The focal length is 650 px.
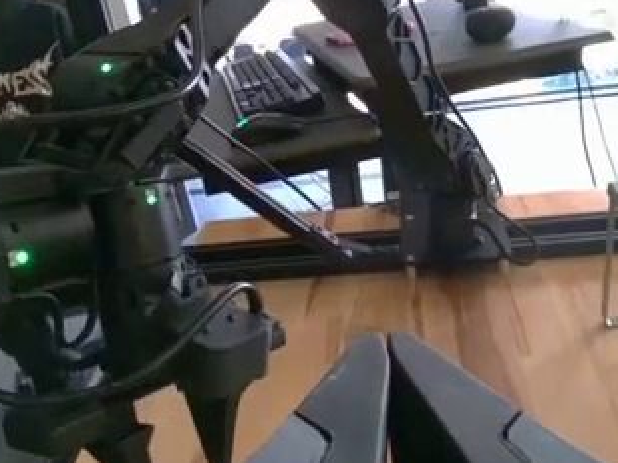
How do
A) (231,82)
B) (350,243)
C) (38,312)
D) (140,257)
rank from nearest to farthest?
(38,312) → (140,257) → (350,243) → (231,82)

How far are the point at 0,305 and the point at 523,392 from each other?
431 mm

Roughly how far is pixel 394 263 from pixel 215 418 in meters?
0.417

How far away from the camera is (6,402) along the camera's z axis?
32.6cm

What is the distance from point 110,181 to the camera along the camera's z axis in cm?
34.9

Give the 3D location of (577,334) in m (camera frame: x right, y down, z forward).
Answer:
(0.263, 0.101, 0.617)

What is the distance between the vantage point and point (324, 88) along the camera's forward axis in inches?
47.43

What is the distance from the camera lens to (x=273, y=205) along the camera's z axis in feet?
2.486

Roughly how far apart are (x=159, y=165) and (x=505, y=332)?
412mm

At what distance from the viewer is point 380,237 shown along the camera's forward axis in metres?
0.820

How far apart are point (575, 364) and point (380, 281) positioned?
248mm

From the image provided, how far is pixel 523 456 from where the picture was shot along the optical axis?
6.3cm

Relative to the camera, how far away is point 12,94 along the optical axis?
150.7 centimetres

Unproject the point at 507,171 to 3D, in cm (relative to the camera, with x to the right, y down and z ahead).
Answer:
(91.6, -27.3, 293.4)

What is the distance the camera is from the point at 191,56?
386 mm

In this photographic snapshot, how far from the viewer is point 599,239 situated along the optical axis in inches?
29.23

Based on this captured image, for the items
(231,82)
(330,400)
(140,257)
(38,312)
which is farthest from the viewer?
(231,82)

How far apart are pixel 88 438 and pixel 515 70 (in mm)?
939

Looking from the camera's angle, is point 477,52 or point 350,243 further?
point 477,52

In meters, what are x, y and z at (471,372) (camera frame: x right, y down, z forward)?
(0.153, 0.132, 0.595)

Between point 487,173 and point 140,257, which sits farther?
point 487,173

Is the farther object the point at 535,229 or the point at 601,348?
the point at 535,229

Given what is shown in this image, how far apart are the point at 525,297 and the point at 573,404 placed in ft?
0.548
